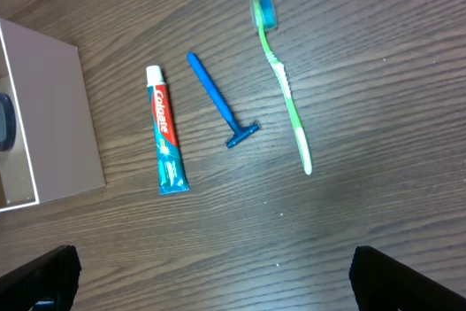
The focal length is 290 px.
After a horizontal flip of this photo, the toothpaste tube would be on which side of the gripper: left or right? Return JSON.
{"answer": "right"}

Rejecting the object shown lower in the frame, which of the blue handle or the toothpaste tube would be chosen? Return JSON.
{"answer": "the blue handle"}

